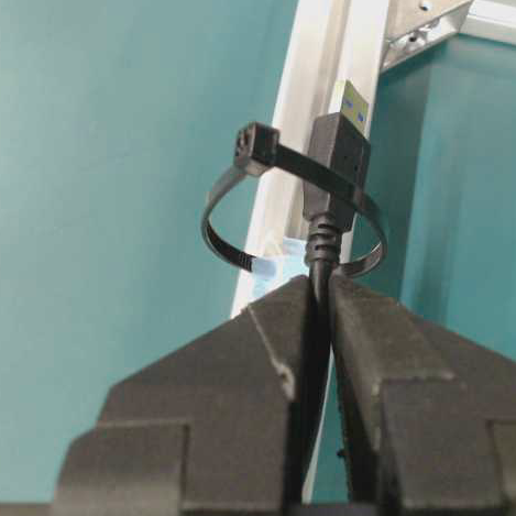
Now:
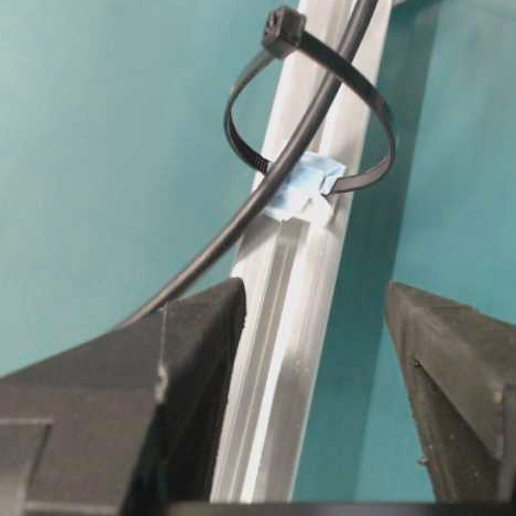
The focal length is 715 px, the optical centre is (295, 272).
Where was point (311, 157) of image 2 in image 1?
[297, 245]
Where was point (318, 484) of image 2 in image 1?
out of view
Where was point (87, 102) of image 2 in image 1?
[66, 190]
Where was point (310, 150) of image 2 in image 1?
[297, 237]
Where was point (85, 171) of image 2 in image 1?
[65, 263]
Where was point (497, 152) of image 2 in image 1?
[499, 219]
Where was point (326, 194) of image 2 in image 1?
moved
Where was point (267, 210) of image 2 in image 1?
moved
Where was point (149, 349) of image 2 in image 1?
on the gripper
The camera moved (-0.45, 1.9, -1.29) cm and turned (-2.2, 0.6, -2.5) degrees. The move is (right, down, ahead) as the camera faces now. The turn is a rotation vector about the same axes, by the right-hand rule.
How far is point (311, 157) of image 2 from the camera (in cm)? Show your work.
Same point in image 1: (297, 245)
Lens distortion: small
With the camera's turn undone = (297, 245) rotated by (2.2, -0.6, 2.5) degrees = (291, 217)
Shift in y = 217 - 157 = 60 px
Pixels from centre = 217 - 272 = -55 px
Depth = (focal length * move down - pixels from centre * move ahead) / shift = (715 * 1.9 - (-55) * (-1.29)) / 60 = (1358.5 - 70.95) / 60 = 1287.55 / 60 = 21.5 cm
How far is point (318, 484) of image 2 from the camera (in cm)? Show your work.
Same point in image 1: out of view, so can't triangulate
Depth ~ 21.0 cm
